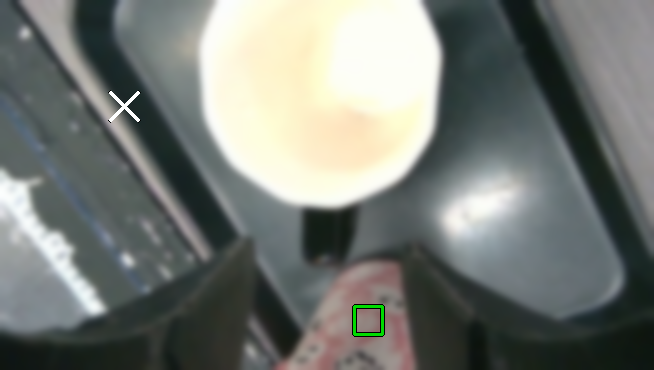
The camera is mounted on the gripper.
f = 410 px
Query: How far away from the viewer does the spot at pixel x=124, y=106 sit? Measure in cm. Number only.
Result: 26.5
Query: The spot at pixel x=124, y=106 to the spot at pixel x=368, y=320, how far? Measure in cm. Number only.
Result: 20.2
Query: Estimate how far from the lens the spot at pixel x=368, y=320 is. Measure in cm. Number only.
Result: 19.9
